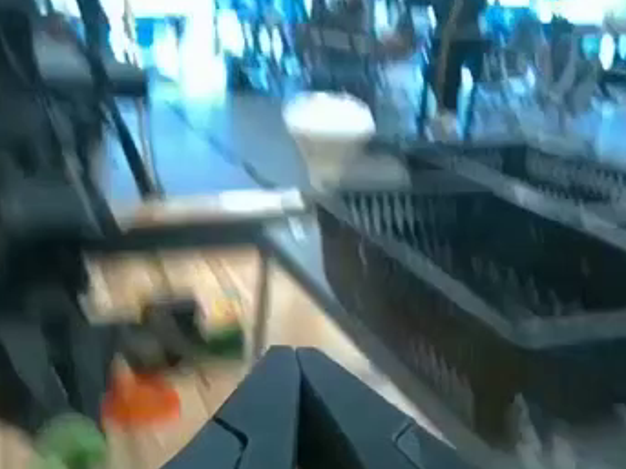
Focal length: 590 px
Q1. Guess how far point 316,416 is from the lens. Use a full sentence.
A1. Measured from the camera, point 316,416 is 8.2 cm away.

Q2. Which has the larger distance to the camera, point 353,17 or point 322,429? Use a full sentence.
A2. Of the pair point 353,17 and point 322,429, the one farther out is point 353,17.

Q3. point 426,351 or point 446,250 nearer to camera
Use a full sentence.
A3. Between point 426,351 and point 446,250, the one more in the foreground is point 426,351.

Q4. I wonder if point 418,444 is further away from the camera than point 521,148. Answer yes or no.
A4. no

